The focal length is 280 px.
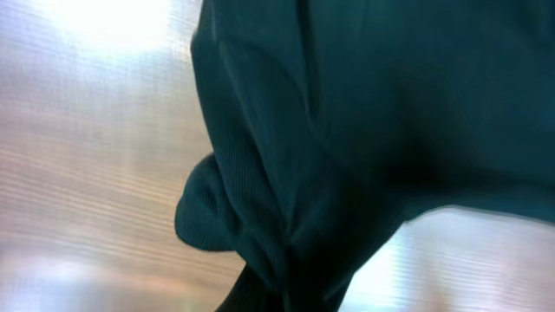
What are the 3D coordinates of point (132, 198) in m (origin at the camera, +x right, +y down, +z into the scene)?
(-0.147, 0.043, 0.283)

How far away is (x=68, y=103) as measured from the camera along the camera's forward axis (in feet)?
0.783

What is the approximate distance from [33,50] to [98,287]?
0.838 ft

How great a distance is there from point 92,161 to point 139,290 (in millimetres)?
170

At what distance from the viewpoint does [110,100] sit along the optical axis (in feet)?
0.797

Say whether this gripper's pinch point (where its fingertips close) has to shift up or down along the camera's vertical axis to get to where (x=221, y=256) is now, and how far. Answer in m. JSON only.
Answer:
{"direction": "down", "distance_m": 0.083}

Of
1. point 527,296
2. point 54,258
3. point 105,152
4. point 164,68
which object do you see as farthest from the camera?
point 527,296

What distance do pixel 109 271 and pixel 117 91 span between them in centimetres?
20.6

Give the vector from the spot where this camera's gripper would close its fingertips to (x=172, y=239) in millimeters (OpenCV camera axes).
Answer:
(-116, 58, 214)

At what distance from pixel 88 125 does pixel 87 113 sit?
1.1cm

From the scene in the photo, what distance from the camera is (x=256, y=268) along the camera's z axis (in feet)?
0.241

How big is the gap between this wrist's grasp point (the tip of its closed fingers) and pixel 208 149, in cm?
19.5

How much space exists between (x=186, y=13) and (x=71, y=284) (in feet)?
1.042

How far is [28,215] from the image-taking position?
0.273 m

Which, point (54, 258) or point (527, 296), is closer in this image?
point (54, 258)

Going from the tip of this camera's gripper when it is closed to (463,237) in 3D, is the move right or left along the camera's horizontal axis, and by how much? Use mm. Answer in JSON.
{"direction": "right", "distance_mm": 252}

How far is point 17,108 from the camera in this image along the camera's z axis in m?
0.234

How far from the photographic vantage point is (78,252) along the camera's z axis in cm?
29.8

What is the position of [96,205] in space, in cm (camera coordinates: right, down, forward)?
(-18.2, 4.9, 28.0)

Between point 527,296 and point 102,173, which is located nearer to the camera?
point 102,173

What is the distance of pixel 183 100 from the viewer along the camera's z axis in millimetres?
252

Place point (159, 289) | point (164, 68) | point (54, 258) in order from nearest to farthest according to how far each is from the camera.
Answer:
point (164, 68) < point (54, 258) < point (159, 289)

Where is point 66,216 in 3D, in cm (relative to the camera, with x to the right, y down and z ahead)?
(-21.3, 6.0, 28.0)

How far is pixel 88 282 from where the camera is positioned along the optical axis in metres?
0.315

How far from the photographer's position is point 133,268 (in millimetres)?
317

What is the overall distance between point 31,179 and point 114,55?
0.144 m
